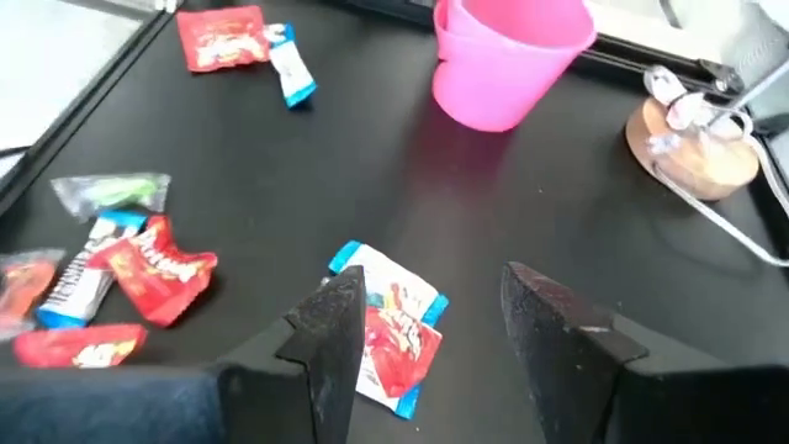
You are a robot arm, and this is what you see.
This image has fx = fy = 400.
**Question:** If you moved straight from the lens to each object at the same pace, which trip, to the red candy packet located at 223,41 or the red sweet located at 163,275, would be slower?
**Answer:** the red candy packet

**Question:** After turning the picture upside down, would the red sweet end up nearer the bottom edge than the red candy packet located at 223,41?
**Answer:** no

